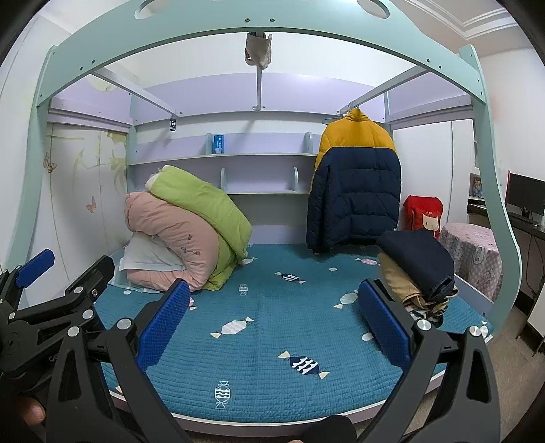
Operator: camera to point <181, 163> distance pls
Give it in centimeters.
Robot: 129.7 centimeters
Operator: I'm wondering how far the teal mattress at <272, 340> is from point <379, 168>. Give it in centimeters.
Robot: 104.3 centimeters
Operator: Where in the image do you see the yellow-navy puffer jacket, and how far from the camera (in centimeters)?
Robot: <353, 184>, 110.1 centimeters
